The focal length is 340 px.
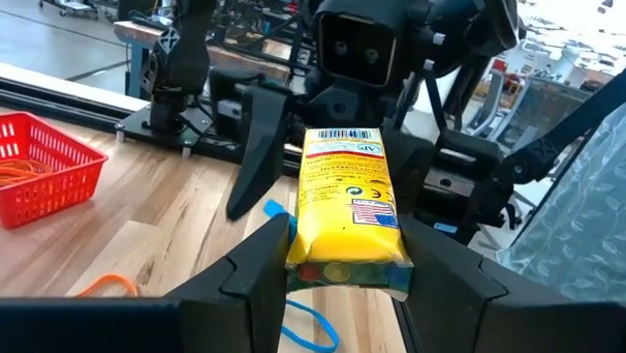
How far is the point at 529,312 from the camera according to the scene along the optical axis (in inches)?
1.91

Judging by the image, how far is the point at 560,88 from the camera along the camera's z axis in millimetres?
3397

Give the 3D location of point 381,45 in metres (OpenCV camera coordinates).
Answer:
(0.036, -0.070, 0.177)

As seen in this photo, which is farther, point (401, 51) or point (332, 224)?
point (401, 51)

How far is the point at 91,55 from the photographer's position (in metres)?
3.370

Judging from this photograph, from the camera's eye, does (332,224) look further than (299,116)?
No

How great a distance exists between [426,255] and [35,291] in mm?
334

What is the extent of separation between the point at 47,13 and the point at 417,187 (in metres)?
5.399

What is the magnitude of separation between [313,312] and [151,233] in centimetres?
20.0

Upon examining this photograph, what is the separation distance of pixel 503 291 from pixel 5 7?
5410 mm

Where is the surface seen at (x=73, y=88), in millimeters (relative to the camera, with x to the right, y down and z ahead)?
(-469, -172, 644)

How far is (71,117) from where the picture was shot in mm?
540

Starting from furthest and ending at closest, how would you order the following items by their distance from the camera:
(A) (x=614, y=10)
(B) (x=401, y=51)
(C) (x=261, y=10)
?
(A) (x=614, y=10)
(C) (x=261, y=10)
(B) (x=401, y=51)

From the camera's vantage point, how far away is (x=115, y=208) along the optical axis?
1.291 feet

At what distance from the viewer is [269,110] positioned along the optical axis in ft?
0.630

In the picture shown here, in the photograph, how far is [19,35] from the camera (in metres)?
3.298

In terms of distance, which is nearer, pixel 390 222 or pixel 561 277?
pixel 390 222

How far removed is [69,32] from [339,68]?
486.1 centimetres

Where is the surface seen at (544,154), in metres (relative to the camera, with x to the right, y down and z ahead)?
(0.403, -0.038, 0.578)

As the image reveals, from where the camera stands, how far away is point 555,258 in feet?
6.091

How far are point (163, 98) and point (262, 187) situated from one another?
0.426 meters

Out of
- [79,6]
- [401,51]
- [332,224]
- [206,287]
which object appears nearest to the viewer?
[206,287]

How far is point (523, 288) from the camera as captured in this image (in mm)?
62
